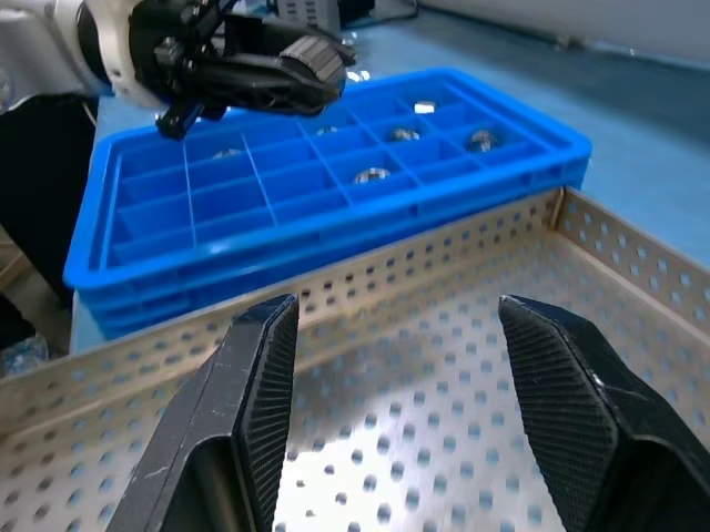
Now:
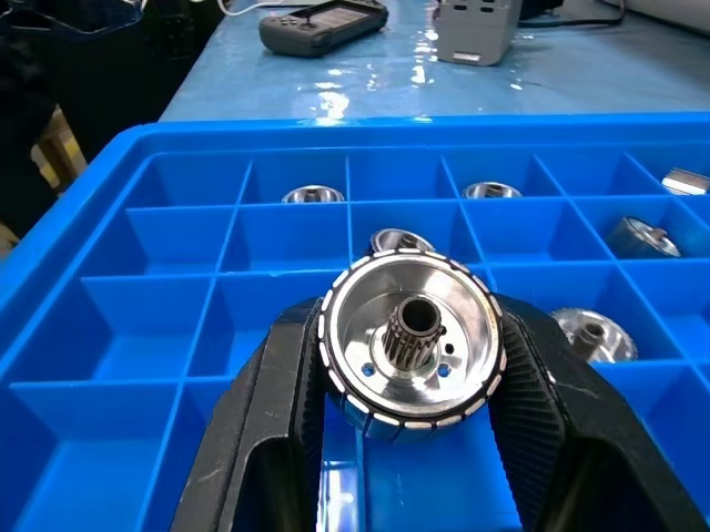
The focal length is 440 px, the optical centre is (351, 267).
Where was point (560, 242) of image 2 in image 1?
[360, 144]
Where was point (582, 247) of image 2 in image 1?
[372, 144]
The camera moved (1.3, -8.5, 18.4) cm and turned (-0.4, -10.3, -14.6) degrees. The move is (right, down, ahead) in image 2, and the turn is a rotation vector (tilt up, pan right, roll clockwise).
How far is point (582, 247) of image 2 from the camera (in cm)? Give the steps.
Match in image 1: (372, 144)
Lens distortion: small
Without the rotation = (372, 144) rotated by (0.4, 10.3, 14.6) degrees = (484, 157)
Parallax in x = 484 - 582 = -98 px
Pixels from centre = 484 - 351 = 133 px
Depth = (focal length * move right - pixels from centre * move ahead) / parallax = (440 * 1.3 - 133 * 18.4) / (-98) = (572 - 2447.2) / (-98) = -1875.2 / (-98) = 19.1 cm
